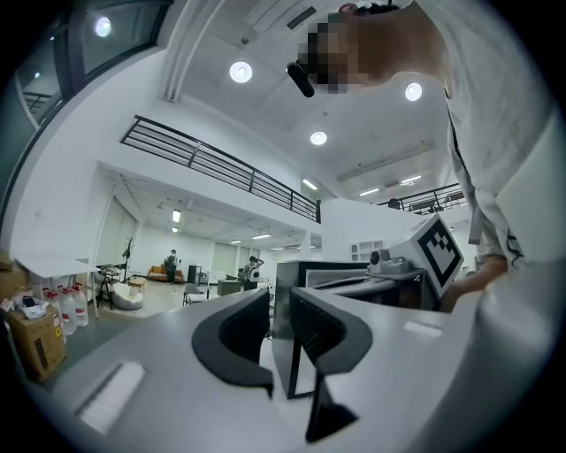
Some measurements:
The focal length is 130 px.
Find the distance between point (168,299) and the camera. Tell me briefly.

3.13 m from the camera.

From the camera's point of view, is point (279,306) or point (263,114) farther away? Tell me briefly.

Point (263,114).

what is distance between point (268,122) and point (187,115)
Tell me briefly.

~2.59 m

